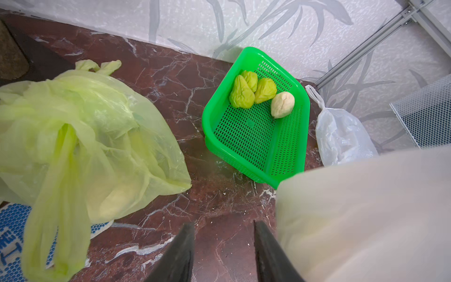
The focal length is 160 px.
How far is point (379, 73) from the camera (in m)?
0.65
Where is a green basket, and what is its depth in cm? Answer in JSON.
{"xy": [208, 122], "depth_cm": 31.6}
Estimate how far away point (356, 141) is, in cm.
57.7
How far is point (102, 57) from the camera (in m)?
0.37
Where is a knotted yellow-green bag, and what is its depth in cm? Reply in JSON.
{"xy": [85, 136], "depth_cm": 15.0}
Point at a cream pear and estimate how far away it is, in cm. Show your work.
Location: (282, 104)
Endpoints: (282, 92), (282, 117)
Span in the image = 117 - 92 = 25 px
Real span: about 7.8 cm
Depth = focal length * real span / span in the image = 160 * 7.8 / 25 = 49.9 cm
